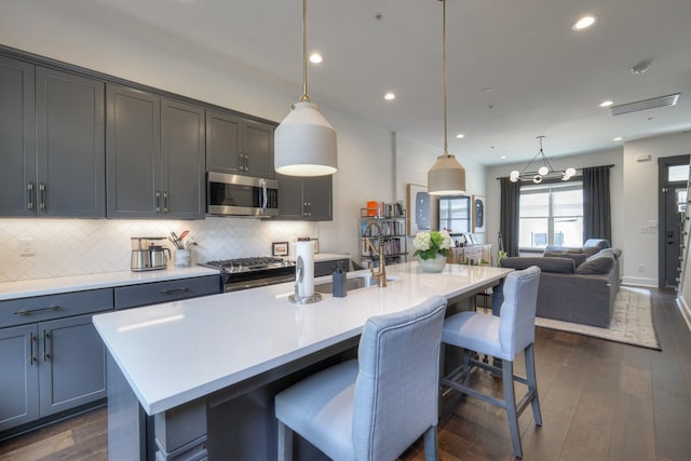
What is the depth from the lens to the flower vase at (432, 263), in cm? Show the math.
Edge pixels: (420, 267), (446, 261)
Physical size across the line of sight: about 22.6 cm
Size in pixels = sqrt((446 - 420)^2 + (267 - 261)^2) = 27 px
Focal length: about 310 px
Distance from the camera = focal length * physical size / size in pixels = 310 * 22.6 / 27 = 259.5 cm
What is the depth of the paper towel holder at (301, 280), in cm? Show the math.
Edge pixels: (297, 257), (319, 301)
Physical size across the line of sight: about 26.1 cm
Size in pixels = sqrt((319 - 297)^2 + (301 - 257)^2) = 49 px
Distance from the camera = focal length * physical size / size in pixels = 310 * 26.1 / 49 = 165.1 cm
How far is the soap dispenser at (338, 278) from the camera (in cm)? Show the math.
Edge pixels: (339, 262), (339, 297)
Physical size across the line of sight: about 19.7 cm
Size in pixels = 297 - 262 = 35 px
Distance from the camera = focal length * physical size / size in pixels = 310 * 19.7 / 35 = 174.5 cm
